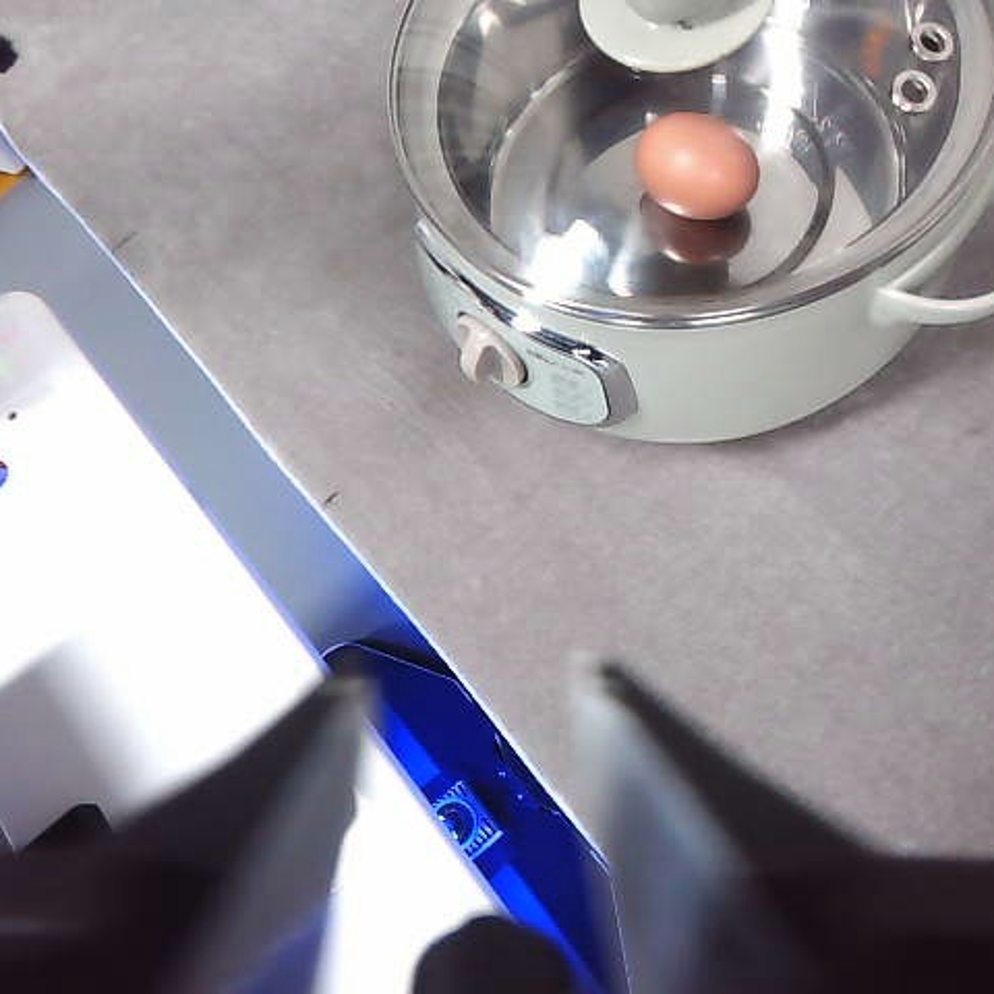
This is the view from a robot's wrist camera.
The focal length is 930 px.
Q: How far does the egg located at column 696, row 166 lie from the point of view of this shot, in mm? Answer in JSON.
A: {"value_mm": 416}
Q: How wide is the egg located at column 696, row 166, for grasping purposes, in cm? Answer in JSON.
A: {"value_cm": 5.6}
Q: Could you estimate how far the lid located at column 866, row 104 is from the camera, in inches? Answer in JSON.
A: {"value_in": 16.4}
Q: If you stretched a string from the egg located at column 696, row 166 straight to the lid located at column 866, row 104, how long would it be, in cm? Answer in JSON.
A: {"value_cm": 8.0}
